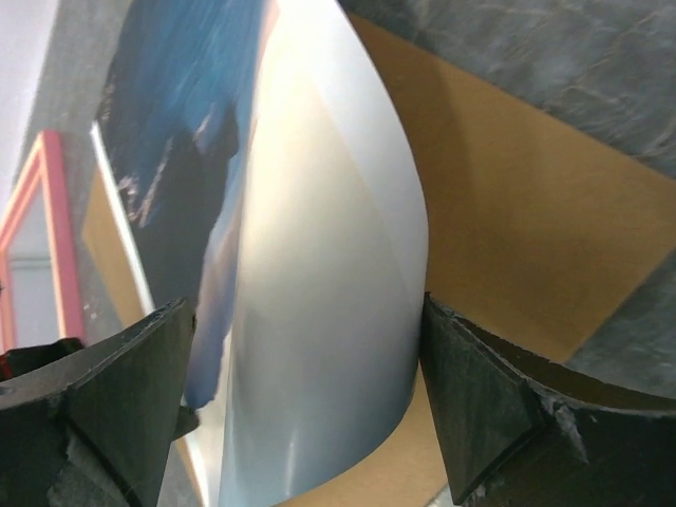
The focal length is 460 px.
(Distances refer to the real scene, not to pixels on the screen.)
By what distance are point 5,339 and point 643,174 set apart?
983 millimetres

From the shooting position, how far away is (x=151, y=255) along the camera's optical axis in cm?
35.4

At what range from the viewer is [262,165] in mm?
133

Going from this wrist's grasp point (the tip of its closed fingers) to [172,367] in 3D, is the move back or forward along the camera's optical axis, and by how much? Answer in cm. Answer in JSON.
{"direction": "back", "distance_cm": 2.7}

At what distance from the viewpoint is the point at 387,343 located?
5.23 inches

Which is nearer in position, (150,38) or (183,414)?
(183,414)

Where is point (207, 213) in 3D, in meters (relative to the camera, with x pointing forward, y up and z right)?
(0.294, 0.026, -0.086)

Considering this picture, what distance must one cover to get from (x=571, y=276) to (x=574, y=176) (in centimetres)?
3.0

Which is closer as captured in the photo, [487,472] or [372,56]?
[487,472]

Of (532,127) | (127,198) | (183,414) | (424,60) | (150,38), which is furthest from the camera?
(127,198)

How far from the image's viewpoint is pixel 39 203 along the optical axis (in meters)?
0.62

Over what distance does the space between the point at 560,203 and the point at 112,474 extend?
14.0 cm

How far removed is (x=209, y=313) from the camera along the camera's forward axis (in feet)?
0.96

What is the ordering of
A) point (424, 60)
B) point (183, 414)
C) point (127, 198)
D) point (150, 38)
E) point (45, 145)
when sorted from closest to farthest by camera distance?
1. point (424, 60)
2. point (183, 414)
3. point (150, 38)
4. point (127, 198)
5. point (45, 145)

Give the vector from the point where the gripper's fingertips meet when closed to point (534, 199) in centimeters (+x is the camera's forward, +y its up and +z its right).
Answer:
(0.1, 3.5, 7.4)

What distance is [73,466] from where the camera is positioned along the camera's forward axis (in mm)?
70

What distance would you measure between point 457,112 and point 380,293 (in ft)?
0.26

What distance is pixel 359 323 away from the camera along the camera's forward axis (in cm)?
12.9

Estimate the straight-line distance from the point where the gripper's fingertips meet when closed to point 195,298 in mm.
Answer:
180

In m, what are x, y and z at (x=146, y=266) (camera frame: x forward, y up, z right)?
(0.363, -0.011, -0.157)

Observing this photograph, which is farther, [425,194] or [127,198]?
[127,198]

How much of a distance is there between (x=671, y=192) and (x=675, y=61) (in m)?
0.03

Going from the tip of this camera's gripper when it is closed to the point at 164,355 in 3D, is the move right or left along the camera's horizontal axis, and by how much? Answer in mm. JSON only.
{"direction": "left", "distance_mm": 33}

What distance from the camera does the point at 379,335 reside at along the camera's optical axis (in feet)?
0.43

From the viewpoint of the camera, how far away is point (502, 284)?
158 mm

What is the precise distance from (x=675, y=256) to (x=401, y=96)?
107mm

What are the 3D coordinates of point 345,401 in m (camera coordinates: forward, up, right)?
(0.132, -0.043, 0.002)
